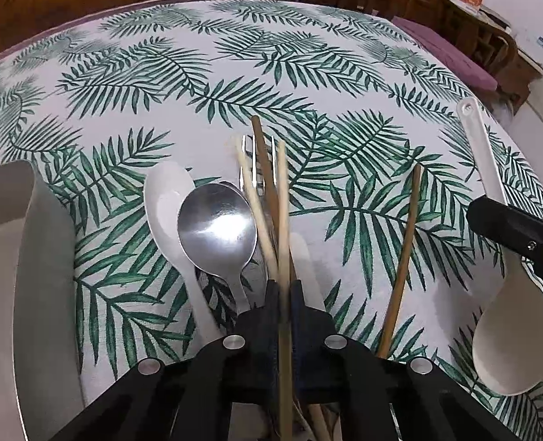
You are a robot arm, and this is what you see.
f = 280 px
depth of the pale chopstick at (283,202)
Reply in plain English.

It's roughly 15.3 centimeters from the lens.

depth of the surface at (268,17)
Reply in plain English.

It's roughly 36.0 centimeters from the lens.

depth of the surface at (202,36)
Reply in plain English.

It's roughly 29.7 centimeters from the lens.

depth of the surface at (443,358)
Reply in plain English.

It's roughly 13.0 centimeters from the lens.

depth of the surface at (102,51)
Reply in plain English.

It's roughly 27.0 centimeters from the lens.

